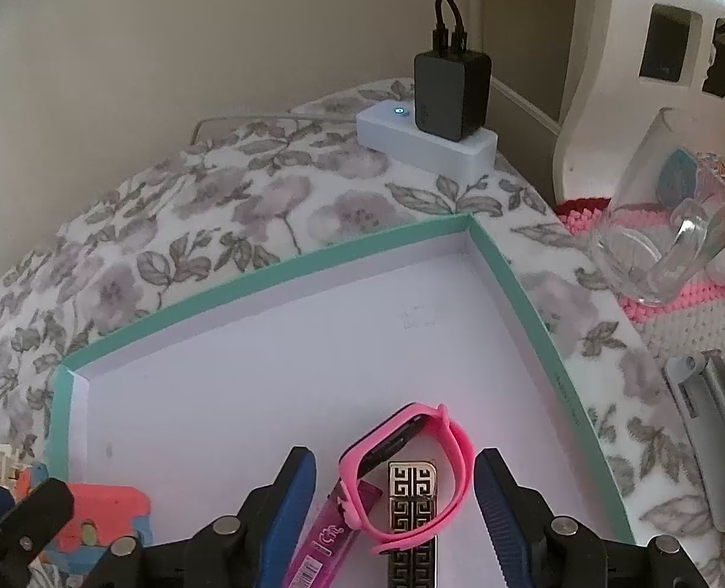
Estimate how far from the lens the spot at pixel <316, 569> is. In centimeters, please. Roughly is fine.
12 centimeters
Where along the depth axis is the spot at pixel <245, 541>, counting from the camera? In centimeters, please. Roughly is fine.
6 centimeters
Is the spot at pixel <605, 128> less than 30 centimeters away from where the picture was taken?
yes
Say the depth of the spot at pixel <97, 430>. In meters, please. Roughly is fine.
0.19 meters
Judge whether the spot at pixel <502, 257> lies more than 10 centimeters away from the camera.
yes
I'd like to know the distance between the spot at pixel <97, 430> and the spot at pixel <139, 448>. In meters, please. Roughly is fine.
0.05 meters
